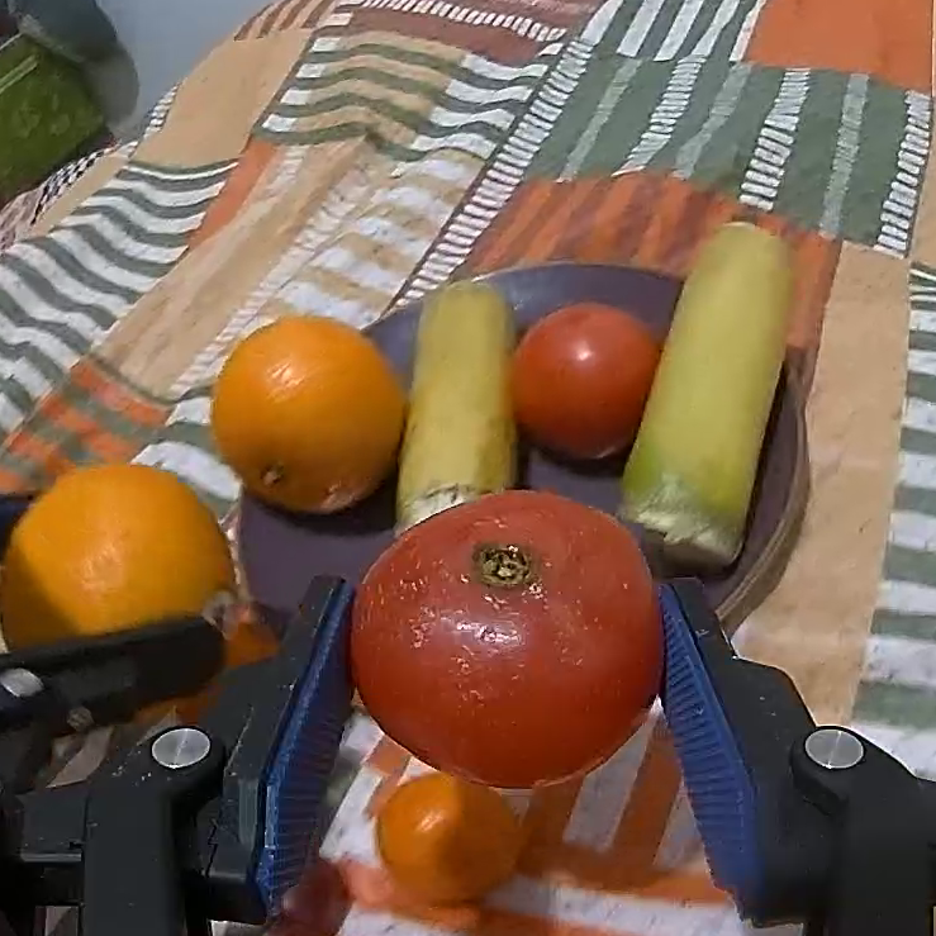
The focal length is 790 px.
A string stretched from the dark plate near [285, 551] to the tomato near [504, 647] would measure 177 millimetres.
